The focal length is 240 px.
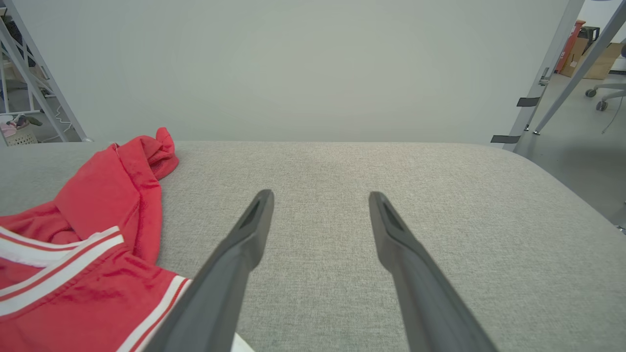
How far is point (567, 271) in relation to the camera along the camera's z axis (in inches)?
7.63

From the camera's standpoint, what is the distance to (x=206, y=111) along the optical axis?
24.08 inches

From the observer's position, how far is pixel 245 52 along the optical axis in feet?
1.700

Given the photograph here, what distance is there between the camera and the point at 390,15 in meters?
0.451

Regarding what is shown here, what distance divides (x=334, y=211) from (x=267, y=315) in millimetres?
116

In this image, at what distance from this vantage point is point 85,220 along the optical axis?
212mm

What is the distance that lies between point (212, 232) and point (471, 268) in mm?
231

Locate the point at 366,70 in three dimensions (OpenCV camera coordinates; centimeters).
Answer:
(11.7, -22.5, 51.4)

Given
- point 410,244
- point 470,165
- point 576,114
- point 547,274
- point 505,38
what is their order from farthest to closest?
point 576,114
point 505,38
point 470,165
point 547,274
point 410,244

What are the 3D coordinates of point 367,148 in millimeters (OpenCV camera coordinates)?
(89, -43, 390)

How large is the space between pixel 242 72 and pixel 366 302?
1.739ft

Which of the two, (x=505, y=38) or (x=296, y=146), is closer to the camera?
(x=296, y=146)

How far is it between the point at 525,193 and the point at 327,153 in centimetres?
25.8

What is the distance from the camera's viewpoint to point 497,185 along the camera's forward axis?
297 millimetres

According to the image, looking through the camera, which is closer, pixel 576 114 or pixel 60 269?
pixel 60 269

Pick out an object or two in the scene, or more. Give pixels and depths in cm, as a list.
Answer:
- pale wall (293,63): 52.0 cm
- garment (87,274): 16.2 cm

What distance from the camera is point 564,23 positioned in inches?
16.67

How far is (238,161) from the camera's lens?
0.343 meters
